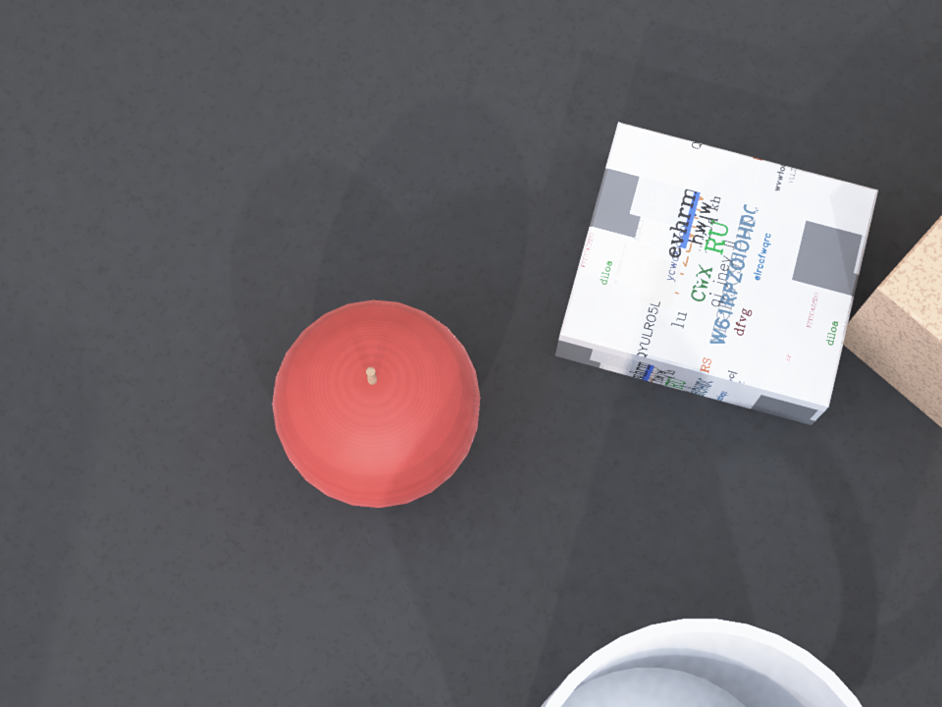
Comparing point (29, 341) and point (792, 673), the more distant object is point (29, 341).
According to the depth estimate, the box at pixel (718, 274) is 506 mm from the camera.
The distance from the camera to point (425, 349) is 473 mm.
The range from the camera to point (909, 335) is 485 mm.
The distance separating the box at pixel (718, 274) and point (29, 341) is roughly 217 mm.
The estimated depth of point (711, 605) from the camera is 507 mm.
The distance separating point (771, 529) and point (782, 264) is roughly 82 mm.
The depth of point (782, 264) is 507 mm.
